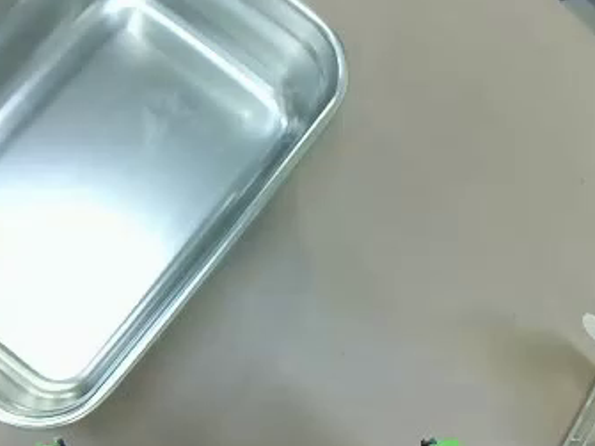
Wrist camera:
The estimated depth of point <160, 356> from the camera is ten inches.
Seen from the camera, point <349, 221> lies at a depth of eleven inches.
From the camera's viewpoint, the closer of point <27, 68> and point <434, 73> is point <27, 68>.
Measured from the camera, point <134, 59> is eleven inches away.
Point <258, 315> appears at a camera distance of ten inches.
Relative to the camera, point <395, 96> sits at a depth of twelve inches.
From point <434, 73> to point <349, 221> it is four inches.
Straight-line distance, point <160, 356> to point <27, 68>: five inches.
